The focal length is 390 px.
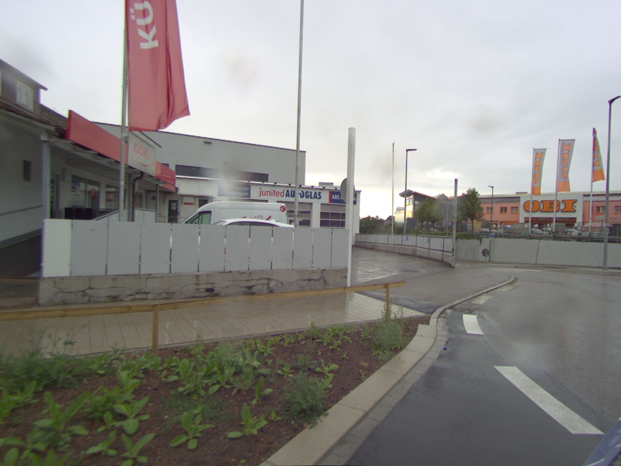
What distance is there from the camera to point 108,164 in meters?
11.7

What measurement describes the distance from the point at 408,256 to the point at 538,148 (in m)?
23.2

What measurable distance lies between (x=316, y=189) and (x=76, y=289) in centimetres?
2682

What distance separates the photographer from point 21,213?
1188 centimetres

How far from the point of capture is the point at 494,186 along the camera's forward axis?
1632 inches

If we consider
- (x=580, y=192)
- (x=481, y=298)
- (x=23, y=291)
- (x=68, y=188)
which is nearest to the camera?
(x=23, y=291)

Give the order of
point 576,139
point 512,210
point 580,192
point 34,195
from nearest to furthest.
point 34,195 < point 576,139 < point 580,192 < point 512,210

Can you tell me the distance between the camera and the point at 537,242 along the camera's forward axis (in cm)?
3497

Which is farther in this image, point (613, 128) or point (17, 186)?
point (613, 128)

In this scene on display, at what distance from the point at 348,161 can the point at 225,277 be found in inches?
156

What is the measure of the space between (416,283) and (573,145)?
30180mm

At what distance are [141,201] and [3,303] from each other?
2226 centimetres

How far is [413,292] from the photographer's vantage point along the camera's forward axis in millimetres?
9512

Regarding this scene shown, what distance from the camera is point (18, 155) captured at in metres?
11.7

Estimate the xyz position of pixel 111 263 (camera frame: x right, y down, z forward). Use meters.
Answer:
(-3.44, 0.51, 6.79)

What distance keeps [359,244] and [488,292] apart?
74.7 ft

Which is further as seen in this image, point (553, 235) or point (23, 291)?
point (553, 235)

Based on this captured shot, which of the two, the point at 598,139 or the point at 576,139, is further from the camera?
the point at 576,139

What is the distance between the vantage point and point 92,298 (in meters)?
6.60

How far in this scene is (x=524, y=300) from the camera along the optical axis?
29.1 ft

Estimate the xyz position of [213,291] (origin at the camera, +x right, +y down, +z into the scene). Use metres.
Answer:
(-1.89, 1.10, 7.63)

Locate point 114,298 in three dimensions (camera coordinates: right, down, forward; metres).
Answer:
(-3.37, 1.08, 6.78)

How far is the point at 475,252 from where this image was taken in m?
45.8
